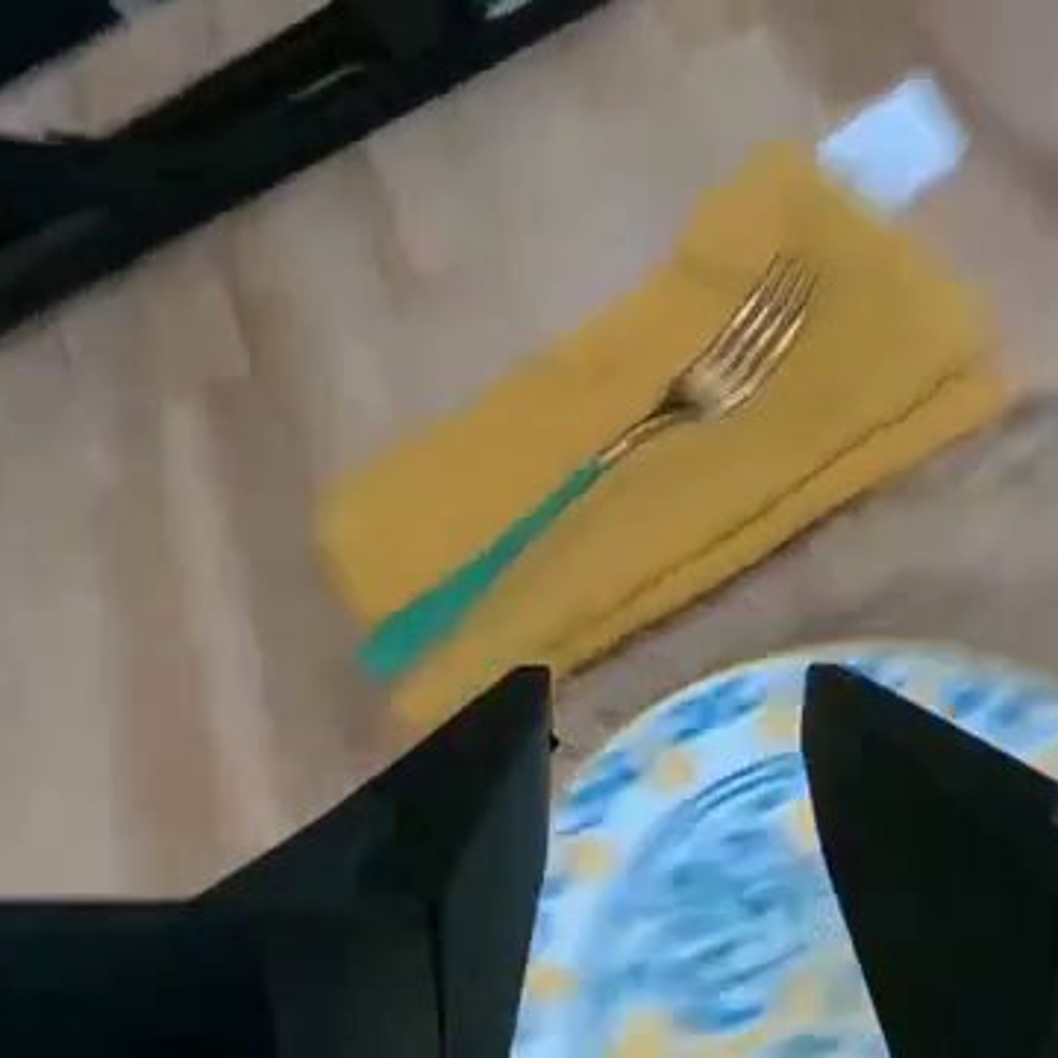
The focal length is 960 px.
If a robot misplaced the small white card at (889, 151) onto the teal handle's location, which direction in the image fixes it, left or right?
Options: right | left
Answer:
right
Sweeping a sheet leftward across the whole view, which ends up covered first: the small white card at (889, 151) or the teal handle?
Options: the teal handle | the small white card
Answer:
the small white card
After applying np.flipud to the image, which would appear lower, the teal handle or the small white card at (889, 151)?
Options: the small white card | the teal handle
Answer:
the small white card
Which thirds line could the plate at (692, 953) reach without crossing the centre of the frame: right or left?
Options: right | left
Answer:
right
With pixel x increasing to the right, is the plate at (692, 953)'s x-coordinate minus the image centre's x negative or positive?
Options: positive | negative
Answer:
positive
